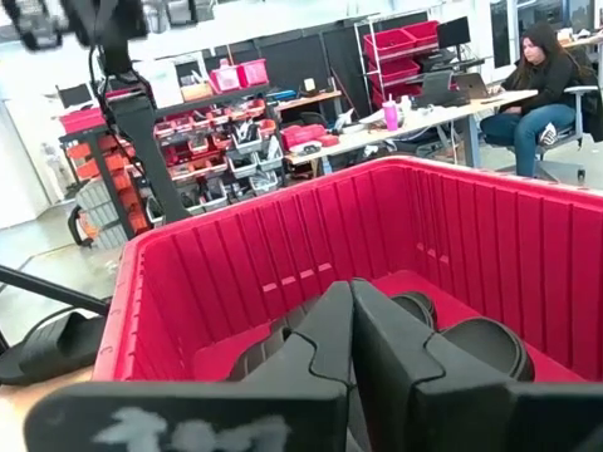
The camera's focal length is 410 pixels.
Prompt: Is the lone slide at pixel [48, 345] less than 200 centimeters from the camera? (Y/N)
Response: Y

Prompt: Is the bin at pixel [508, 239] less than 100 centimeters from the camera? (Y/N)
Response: Y

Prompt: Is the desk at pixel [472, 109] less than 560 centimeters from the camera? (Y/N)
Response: Y

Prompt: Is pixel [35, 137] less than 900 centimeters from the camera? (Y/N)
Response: Y

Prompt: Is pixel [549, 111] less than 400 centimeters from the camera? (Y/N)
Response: Y

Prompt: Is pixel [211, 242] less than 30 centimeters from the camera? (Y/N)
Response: N

